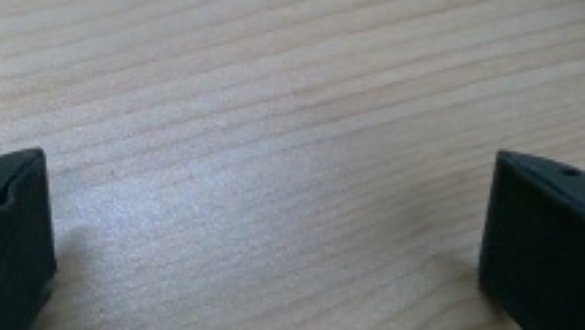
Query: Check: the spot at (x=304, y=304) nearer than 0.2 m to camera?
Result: Yes
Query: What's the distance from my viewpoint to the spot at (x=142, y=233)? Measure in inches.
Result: 4.1 in
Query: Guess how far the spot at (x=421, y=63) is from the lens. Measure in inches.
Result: 5.1 in
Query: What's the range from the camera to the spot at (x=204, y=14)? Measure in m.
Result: 0.129 m
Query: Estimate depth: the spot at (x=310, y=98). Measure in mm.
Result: 122 mm
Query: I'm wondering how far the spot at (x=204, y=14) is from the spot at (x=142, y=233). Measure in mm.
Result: 53 mm
